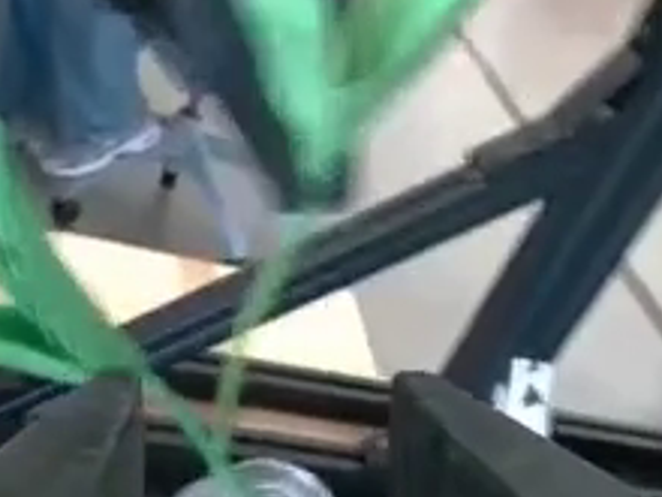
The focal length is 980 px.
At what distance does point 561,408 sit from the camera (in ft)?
2.05

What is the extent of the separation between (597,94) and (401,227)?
94 millimetres

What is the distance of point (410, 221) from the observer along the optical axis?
16.69 inches

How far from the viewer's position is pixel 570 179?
42.7 centimetres

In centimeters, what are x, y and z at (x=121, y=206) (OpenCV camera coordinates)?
(-48.7, -9.8, 221.6)

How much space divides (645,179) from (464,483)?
36.0cm

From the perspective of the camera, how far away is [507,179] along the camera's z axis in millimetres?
420

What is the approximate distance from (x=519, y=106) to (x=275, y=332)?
2973 millimetres

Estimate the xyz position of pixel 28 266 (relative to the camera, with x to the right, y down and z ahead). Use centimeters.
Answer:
(-6.8, 0.4, 21.3)

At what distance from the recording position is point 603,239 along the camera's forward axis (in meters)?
0.44

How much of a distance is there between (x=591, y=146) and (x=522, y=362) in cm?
11.8

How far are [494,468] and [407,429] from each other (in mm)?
19

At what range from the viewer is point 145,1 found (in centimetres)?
24.7

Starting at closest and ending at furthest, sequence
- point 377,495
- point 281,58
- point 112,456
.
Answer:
point 112,456 → point 281,58 → point 377,495

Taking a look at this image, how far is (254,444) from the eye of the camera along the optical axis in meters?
0.51

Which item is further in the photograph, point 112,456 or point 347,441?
point 347,441

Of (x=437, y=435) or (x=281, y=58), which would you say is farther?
(x=281, y=58)

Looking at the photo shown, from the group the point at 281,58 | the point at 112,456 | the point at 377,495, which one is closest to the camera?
the point at 112,456

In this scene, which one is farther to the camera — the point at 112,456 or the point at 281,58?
the point at 281,58

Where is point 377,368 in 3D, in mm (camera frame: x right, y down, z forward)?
(26, 72, 595)

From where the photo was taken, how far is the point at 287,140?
0.22 meters

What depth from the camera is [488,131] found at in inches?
126.51

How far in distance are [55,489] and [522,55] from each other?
3917 mm
